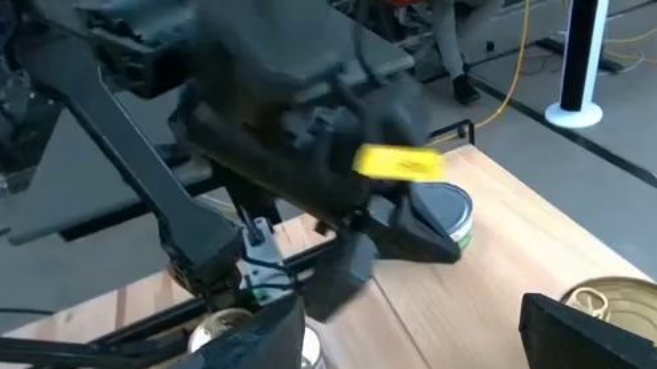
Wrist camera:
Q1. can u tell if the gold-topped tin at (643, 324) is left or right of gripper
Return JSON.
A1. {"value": "right"}

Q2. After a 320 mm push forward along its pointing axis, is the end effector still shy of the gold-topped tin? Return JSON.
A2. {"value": false}

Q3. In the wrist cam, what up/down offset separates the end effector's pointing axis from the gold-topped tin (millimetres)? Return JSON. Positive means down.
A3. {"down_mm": 85}

